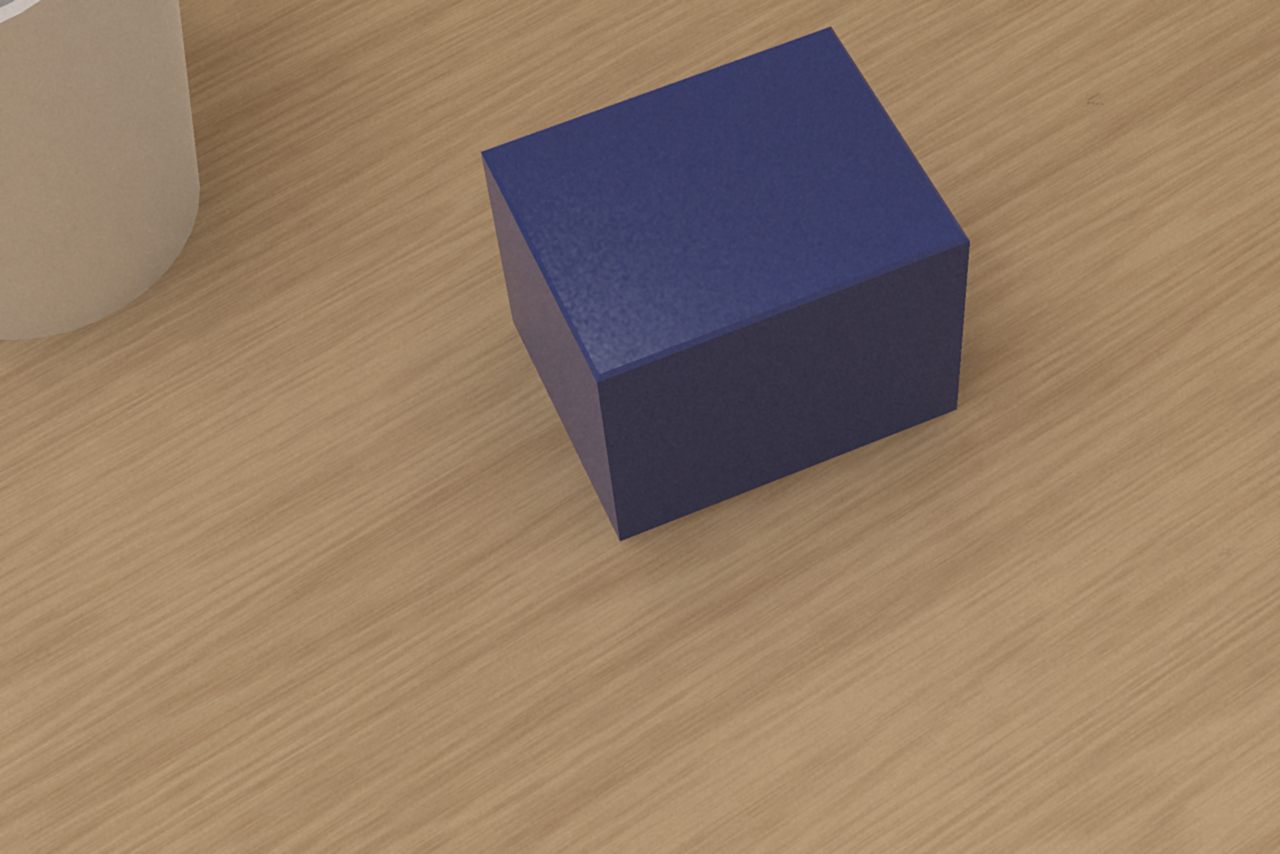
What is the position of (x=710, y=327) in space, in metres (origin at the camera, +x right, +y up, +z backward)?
(0.011, 0.016, -0.376)

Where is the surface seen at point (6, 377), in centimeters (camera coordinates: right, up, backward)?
(-12.0, 0.9, -44.4)

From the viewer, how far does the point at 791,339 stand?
1.263ft

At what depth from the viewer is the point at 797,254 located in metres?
0.38

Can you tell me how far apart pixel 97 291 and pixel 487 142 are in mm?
83

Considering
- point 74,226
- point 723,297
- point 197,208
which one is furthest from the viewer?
point 197,208

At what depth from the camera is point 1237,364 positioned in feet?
1.40

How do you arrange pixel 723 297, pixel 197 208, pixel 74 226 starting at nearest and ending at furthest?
pixel 723 297 < pixel 74 226 < pixel 197 208

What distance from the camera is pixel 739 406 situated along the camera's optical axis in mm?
394

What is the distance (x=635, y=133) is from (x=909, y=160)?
1.84 inches

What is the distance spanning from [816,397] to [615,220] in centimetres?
4.7

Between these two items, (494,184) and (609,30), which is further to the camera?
(609,30)

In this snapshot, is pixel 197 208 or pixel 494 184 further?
pixel 197 208

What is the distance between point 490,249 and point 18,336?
9.2 cm

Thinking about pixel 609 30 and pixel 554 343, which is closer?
pixel 554 343

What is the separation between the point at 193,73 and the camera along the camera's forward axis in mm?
484

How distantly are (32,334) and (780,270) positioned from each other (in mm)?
154

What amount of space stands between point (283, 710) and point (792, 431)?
0.10 meters

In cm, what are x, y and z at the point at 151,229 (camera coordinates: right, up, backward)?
(-9.2, 3.7, -44.1)

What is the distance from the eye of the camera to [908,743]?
38.8 cm

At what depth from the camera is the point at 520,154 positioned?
39.9 cm

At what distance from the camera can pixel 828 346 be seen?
1.282 ft

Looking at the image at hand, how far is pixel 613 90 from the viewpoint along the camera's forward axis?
474mm
